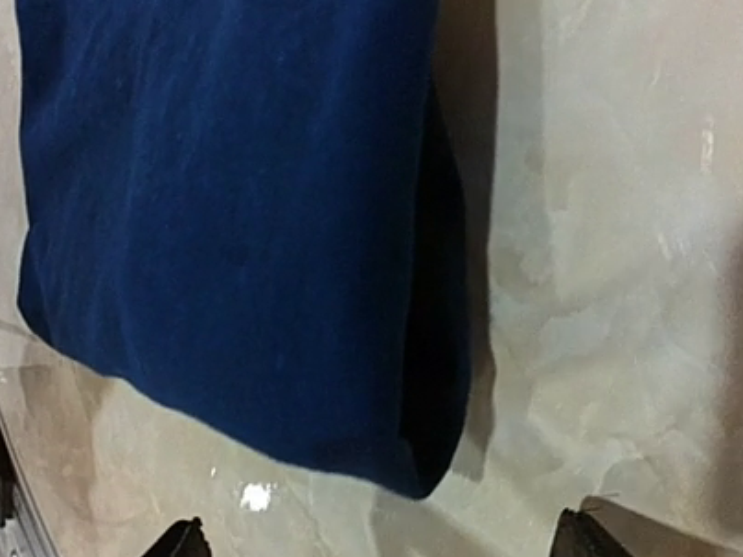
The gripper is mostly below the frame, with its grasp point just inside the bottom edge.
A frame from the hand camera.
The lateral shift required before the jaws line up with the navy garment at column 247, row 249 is 3 cm to the left.
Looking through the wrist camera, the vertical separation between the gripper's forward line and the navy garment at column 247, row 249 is 3 cm up.
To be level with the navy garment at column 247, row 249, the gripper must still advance 5 cm.
